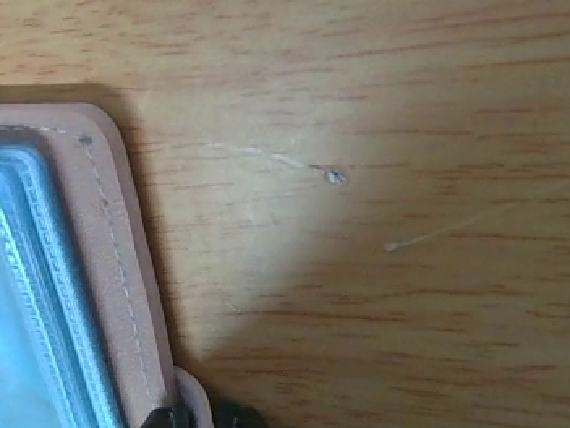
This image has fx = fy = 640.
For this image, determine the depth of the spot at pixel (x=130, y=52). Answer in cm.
Estimated at 7.1cm.

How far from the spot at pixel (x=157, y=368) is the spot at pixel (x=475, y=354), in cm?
Around 4.1cm, point to point.

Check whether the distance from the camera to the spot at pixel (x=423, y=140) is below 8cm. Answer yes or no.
Yes.

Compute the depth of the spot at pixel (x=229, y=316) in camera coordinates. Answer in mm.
Its depth is about 85mm.

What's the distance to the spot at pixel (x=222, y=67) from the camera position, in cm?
6.8cm, roughly.

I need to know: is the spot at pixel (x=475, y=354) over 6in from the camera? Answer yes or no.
No.

